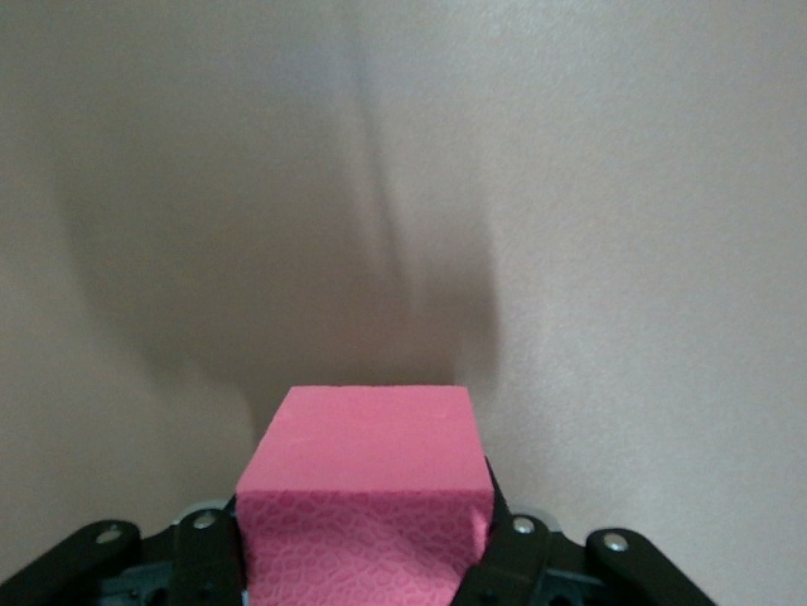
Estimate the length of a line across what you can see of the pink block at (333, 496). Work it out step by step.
True size: about 5.7 cm
Edges: (237, 496), (492, 496)
Apparent size = 492 - 237 = 255 px
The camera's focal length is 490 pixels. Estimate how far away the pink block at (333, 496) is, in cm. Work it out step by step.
Depth = focal length * true size / apparent size = 490 * 5.7 / 255 = 11.0 cm
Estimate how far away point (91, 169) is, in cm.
16.9
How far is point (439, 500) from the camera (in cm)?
10.9
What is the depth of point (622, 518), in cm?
18.5
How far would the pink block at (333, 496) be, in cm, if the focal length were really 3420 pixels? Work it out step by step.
Depth = focal length * true size / apparent size = 3420 * 5.7 / 255 = 76.4 cm
